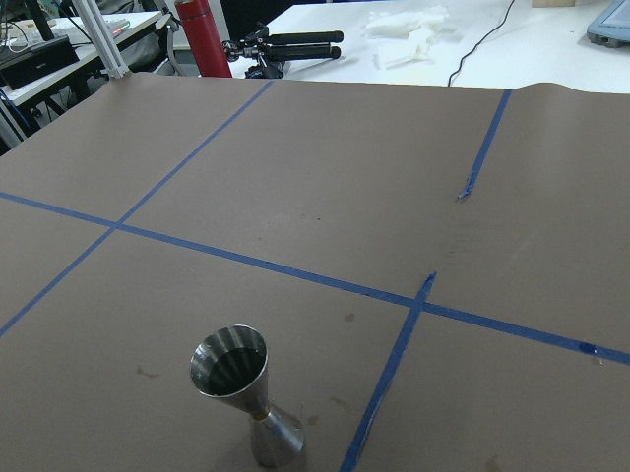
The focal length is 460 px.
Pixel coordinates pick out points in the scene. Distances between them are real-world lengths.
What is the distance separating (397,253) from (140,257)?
297 millimetres

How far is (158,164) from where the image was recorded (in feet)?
2.241

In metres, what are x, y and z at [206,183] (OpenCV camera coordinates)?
(-0.148, -0.075, 0.620)

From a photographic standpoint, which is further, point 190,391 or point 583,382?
point 190,391

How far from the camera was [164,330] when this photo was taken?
1.467 feet

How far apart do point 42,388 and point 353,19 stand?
117.3 centimetres

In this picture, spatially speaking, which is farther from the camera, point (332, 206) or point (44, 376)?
point (332, 206)

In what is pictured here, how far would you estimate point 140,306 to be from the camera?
47.7 centimetres

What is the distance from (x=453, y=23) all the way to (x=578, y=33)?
0.933 feet

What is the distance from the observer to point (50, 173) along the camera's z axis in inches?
28.79

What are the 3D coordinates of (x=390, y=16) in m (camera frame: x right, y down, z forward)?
(0.185, -0.552, 1.133)

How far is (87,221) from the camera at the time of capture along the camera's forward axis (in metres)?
0.611

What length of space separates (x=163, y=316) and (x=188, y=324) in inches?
1.27

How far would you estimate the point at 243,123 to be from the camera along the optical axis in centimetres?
72.5

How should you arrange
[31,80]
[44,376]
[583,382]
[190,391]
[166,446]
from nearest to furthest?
[583,382] < [166,446] < [190,391] < [44,376] < [31,80]

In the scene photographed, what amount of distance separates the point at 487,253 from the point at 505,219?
1.99 inches

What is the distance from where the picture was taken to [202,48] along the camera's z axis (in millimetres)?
927

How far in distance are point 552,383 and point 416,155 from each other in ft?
1.049

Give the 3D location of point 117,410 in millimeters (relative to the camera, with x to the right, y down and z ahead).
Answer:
(-170, 148, 392)

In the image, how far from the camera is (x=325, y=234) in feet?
1.644

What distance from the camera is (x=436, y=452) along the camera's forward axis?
0.317 metres

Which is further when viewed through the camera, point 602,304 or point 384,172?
point 384,172

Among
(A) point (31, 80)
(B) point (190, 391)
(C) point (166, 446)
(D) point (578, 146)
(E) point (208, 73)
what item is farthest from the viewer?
(A) point (31, 80)
